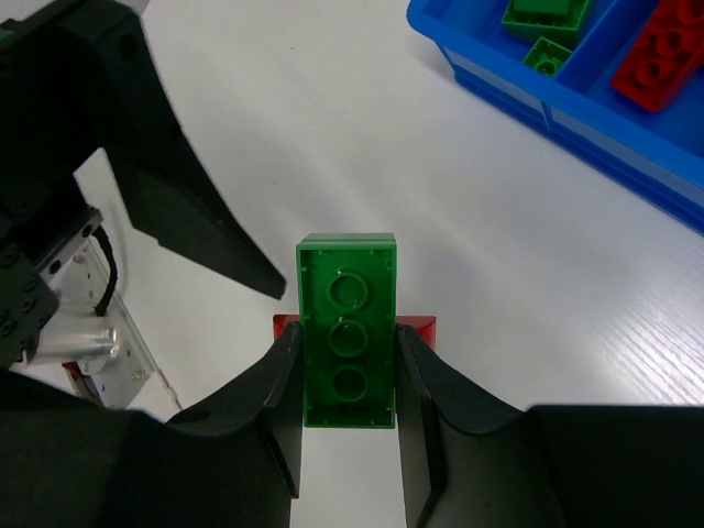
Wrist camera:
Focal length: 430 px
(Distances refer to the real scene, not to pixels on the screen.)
What's the as-the-crow-flies distance from the spot at column 545, row 339 to the spot at column 264, row 400?
Approximately 0.240 m
What is the Euclidean distance between the spot at column 579, row 216 and the spot at column 684, row 391?
Approximately 0.116 m
How far from the spot at column 677, row 168 is the spot at column 296, row 437?
Approximately 0.187 m
Is the spot at column 157, row 409 more in the foreground than the spot at column 677, row 168?
Nope
Estimate depth: the spot at column 296, row 437.
Approximately 0.101 m
which one is more distant the spot at column 264, row 400 or the spot at column 545, row 339
The spot at column 545, row 339
Depth of the spot at column 684, row 391 from the viewer?
Approximately 0.240 m
